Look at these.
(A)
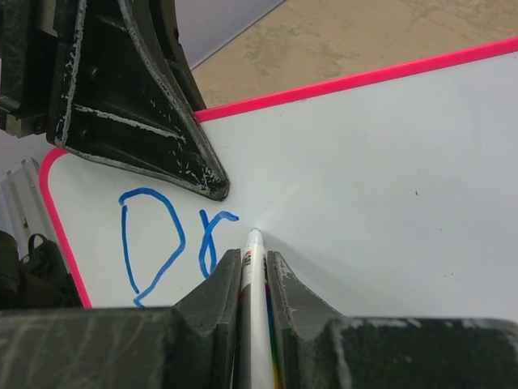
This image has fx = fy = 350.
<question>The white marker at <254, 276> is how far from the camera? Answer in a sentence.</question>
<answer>From where the picture was taken, the white marker at <254, 276> is about 114 millimeters away.</answer>
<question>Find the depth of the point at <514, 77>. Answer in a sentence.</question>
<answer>The z-distance from the camera to the point at <514, 77> is 143 millimeters.</answer>
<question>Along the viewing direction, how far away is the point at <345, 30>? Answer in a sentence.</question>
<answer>In camera coordinates, the point at <345, 30> has a depth of 539 millimeters.</answer>
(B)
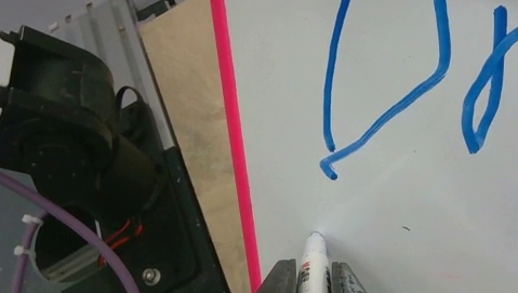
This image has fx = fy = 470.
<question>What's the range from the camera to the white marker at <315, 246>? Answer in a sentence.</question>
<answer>The camera is separated from the white marker at <315, 246> by 150 millimeters.</answer>
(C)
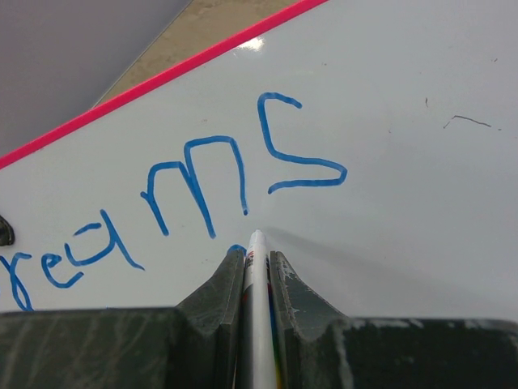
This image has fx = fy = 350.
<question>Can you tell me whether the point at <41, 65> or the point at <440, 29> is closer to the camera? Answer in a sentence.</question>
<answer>In the comparison between the point at <41, 65> and the point at <440, 29>, the closer to the camera is the point at <440, 29>.</answer>
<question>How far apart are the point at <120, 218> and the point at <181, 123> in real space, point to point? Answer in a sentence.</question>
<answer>The segment joining the point at <120, 218> and the point at <181, 123> has a length of 67 millimeters.</answer>
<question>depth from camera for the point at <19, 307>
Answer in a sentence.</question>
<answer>Relative to the camera, the point at <19, 307> sits at a depth of 227 millimeters.</answer>
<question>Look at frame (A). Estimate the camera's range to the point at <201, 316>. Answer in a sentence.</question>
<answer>The image puts the point at <201, 316> at a depth of 78 millimeters.</answer>
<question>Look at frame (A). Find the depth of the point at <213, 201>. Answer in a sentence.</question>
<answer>Looking through the camera, the point at <213, 201> is about 184 millimeters away.</answer>
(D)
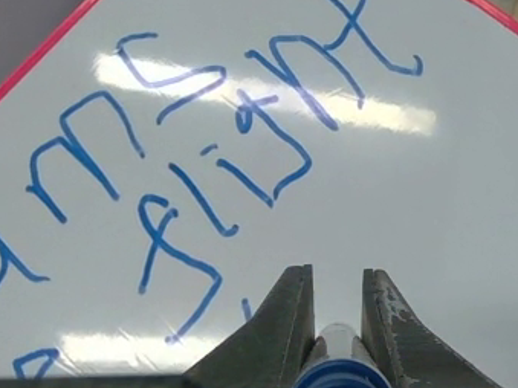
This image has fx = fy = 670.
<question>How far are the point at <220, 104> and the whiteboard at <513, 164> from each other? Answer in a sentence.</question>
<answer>A string stretched from the point at <220, 104> to the whiteboard at <513, 164> would measure 142 millimeters.</answer>
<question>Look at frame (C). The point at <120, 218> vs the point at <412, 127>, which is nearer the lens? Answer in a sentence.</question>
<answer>Comparing the point at <120, 218> with the point at <412, 127>, the nearer to the camera is the point at <412, 127>.</answer>
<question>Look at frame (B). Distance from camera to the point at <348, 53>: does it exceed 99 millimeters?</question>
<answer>yes</answer>
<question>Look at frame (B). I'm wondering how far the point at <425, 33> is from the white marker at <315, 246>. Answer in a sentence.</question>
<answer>The straight-line distance between the white marker at <315, 246> and the point at <425, 33> is 76 millimeters.</answer>
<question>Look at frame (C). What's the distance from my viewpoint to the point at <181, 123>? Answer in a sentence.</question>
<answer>The camera's distance to the point at <181, 123> comes out to 187 millimeters.</answer>
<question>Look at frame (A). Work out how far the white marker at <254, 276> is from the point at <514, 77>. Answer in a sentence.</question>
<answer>The actual distance between the white marker at <254, 276> and the point at <514, 77> is close to 133 millimeters.</answer>
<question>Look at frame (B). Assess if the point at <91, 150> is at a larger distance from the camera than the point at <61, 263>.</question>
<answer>no</answer>
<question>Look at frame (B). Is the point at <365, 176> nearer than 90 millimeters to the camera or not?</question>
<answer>no</answer>
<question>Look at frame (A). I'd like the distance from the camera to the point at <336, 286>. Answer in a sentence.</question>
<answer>The point at <336, 286> has a depth from the camera of 183 millimeters.</answer>
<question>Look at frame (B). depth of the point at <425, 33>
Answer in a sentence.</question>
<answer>The depth at the point at <425, 33> is 145 millimeters.</answer>
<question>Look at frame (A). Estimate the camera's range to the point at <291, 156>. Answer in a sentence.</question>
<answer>The point at <291, 156> is at a depth of 170 millimeters.</answer>
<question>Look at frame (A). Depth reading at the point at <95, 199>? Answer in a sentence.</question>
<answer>From the look of it, the point at <95, 199> is 198 millimeters from the camera.</answer>
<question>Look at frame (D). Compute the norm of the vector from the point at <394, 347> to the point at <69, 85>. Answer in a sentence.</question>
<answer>Measured point to point, the point at <394, 347> and the point at <69, 85> are 288 millimeters apart.</answer>
